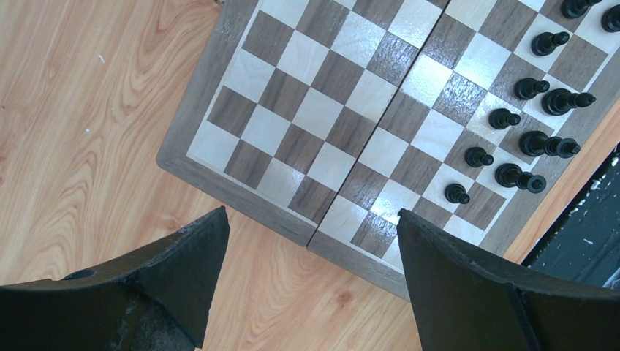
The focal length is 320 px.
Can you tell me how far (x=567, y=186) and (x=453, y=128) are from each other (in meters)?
0.123

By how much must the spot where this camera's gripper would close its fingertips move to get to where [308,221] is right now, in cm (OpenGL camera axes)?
(-0.4, -1.8, -11.0)

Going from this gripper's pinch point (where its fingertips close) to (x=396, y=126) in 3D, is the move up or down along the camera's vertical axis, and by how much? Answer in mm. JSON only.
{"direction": "up", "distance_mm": 57}

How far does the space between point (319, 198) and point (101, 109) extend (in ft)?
0.683

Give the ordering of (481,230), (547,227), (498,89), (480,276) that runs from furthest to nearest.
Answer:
(547,227)
(481,230)
(498,89)
(480,276)

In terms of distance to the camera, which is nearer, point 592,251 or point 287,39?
point 287,39

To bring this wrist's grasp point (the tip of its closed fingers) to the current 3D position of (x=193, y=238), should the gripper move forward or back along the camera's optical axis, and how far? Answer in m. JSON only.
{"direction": "back", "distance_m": 0.044}

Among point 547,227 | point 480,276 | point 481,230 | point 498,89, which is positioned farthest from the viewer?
point 547,227

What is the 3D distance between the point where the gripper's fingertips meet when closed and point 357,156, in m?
0.109

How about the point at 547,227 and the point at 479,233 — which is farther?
the point at 547,227

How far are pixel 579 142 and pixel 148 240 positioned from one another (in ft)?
1.227

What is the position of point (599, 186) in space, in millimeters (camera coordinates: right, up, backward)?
(242, -7, -266)

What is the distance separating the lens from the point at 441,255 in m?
0.099

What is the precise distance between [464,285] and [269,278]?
23.9 centimetres

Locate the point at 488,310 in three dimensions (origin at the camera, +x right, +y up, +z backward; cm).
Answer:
(4.0, -3.1, -7.3)

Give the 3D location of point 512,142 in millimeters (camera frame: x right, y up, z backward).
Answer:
(150, 27, -239)

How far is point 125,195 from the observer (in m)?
0.291

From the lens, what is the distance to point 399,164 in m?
0.246

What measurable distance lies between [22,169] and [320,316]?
1.024 ft

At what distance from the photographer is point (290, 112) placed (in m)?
0.244

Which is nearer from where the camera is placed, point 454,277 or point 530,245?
point 454,277

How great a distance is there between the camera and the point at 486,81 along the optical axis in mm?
231

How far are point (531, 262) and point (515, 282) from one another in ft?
0.879

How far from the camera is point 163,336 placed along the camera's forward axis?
0.085 meters

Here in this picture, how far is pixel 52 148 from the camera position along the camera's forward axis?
28.6cm

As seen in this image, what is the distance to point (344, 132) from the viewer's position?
0.801 ft

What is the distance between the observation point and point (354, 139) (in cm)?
24.5
